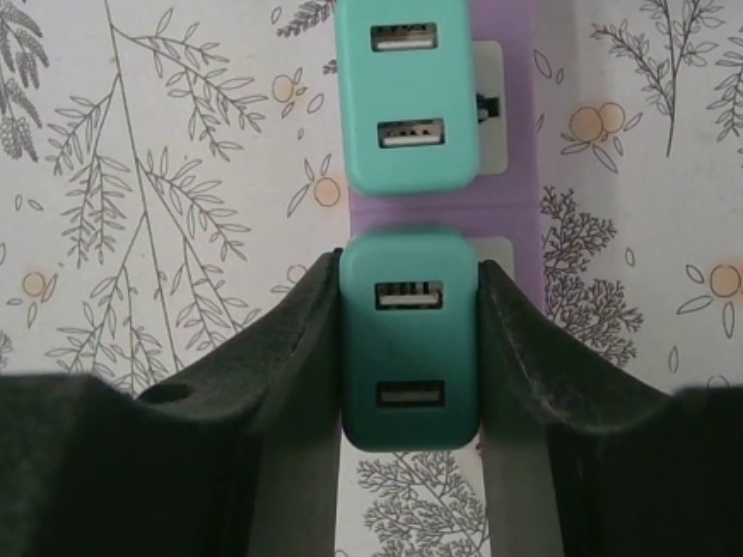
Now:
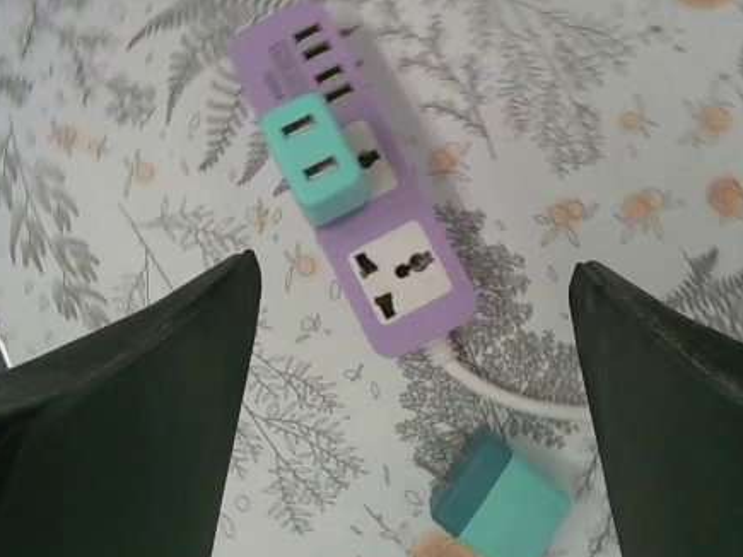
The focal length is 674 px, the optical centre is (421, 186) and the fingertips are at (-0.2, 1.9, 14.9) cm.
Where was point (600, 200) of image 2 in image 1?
out of view
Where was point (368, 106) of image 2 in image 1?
[514, 7]
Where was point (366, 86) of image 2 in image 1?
out of view
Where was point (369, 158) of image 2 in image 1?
[486, 106]
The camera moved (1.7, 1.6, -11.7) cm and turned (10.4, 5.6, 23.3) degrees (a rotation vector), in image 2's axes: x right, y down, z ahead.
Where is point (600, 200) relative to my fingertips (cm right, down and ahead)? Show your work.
In image 1: out of view, so can't triangulate
Depth by eye ≈ 31.8 cm
Right of the camera = (x − centre x) × depth / focal length = (600 − 421) × 31.8 / 674 = 8.4 cm
Down from the camera = (y − centre y) × depth / focal length = (200 − 186) × 31.8 / 674 = 0.7 cm
From the fingertips = (right, down, depth) − fingertips = (8.4, 0.7, 31.8) − (-0.2, 1.9, 14.9) = (8.6, -1.2, 16.9) cm
Between the fingers? no
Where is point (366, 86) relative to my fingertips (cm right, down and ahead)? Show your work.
In image 1: out of view, so can't triangulate
Depth by eye ≈ 29.5 cm
Right of the camera = (x − centre x) × depth / focal length = (366 − 421) × 29.5 / 674 = -2.4 cm
Down from the camera = (y − centre y) × depth / focal length = (86 − 186) × 29.5 / 674 = -4.4 cm
From the fingertips = (right, down, depth) − fingertips = (-2.4, -4.4, 29.5) − (-0.2, 1.9, 14.9) = (-2.2, -6.3, 14.6) cm
Between the fingers? no
